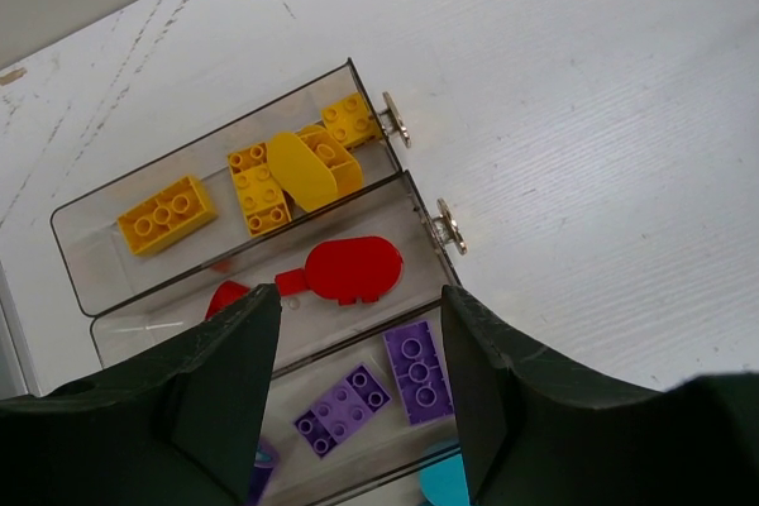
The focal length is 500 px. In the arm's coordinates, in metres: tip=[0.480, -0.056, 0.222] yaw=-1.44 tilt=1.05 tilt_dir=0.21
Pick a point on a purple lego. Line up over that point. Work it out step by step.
Purple lego: at (410, 344)
Going straight down, the gripper lands at: (406, 307)
Gap right in the image ≈ 0.004 m
Gap up in the image ≈ -0.026 m
Image right, in the arm's axes = (cos(yaw), sin(yaw)) = (cos(-1.44), sin(-1.44)) = (0.130, -0.991)
Image up, in the arm's axes = (-sin(yaw), cos(yaw)) = (0.991, 0.130)
Move = gap right × image right + gap up × image up = 0.004 × (0.130, -0.991) + (-0.026) × (0.991, 0.130) = (-0.025, -0.007) m
New position = tip + move = (0.480, -0.056) + (-0.025, -0.007) = (0.455, -0.063) m
Distance to move = √((-0.025)² + (-0.007)²) = 0.026 m
Lined up to begin with (within 0.02 m)? 0.026 ≥ 0.02, so no
